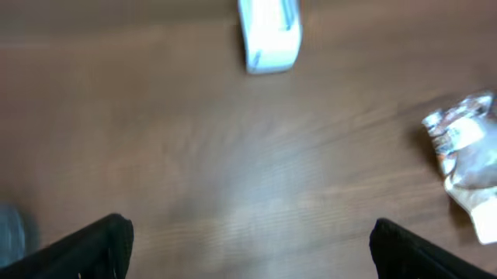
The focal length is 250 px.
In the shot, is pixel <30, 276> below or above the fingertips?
In the shot, pixel <30, 276> is below the fingertips.
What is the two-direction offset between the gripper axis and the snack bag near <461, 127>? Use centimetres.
It's 32.9 cm to the right and 8.0 cm down.
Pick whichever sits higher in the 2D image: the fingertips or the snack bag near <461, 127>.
In the 2D image, the snack bag near <461, 127> appears higher than the fingertips.
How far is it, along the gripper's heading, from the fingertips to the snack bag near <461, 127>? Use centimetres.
Approx. 28.7 cm.
